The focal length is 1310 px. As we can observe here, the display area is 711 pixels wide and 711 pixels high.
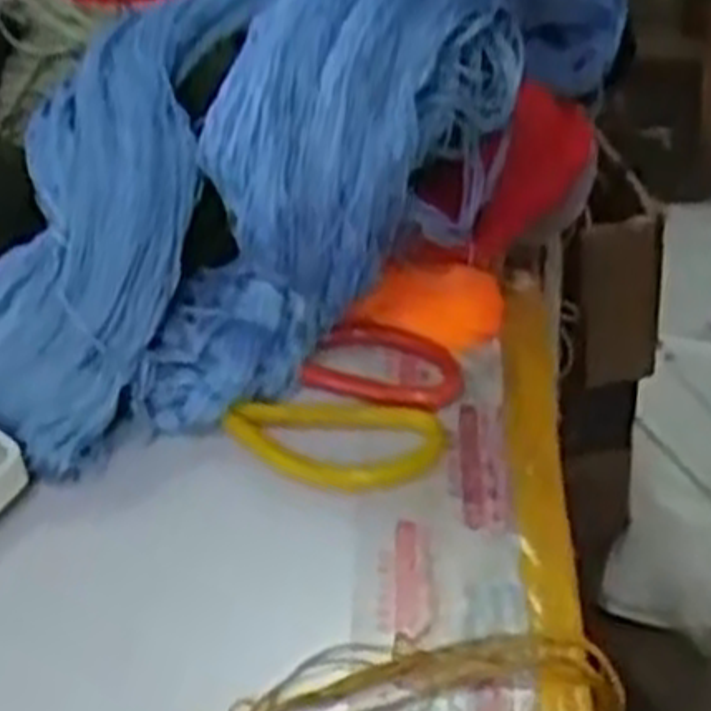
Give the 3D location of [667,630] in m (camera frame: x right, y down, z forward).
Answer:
(0.293, 0.259, 1.247)

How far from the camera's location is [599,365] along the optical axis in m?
1.14

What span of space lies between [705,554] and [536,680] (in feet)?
2.90

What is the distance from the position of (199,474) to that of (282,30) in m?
0.20

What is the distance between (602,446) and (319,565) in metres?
0.74

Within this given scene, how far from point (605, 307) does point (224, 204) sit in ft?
1.92

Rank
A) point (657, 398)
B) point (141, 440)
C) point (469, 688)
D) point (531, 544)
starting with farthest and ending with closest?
point (657, 398) > point (141, 440) > point (531, 544) > point (469, 688)

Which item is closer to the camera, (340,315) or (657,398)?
(340,315)

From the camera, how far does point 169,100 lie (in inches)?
23.42

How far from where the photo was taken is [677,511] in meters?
1.37

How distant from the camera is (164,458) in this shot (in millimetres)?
589

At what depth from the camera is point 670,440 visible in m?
1.45

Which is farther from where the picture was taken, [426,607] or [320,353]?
[320,353]

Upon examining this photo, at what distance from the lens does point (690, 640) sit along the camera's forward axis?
49.08 inches

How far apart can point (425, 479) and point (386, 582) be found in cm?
5.9

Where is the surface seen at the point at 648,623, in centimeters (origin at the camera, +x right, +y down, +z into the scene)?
(27.6, 25.3, 124.9)

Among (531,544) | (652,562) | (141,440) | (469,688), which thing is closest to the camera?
(469,688)

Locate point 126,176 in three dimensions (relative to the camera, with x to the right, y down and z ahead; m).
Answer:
(-0.102, -0.080, 0.581)

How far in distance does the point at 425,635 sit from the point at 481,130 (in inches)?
8.94

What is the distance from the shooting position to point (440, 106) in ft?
1.87

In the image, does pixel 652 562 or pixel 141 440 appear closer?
pixel 141 440

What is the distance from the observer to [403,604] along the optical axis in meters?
0.51

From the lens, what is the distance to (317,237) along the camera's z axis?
1.887 ft
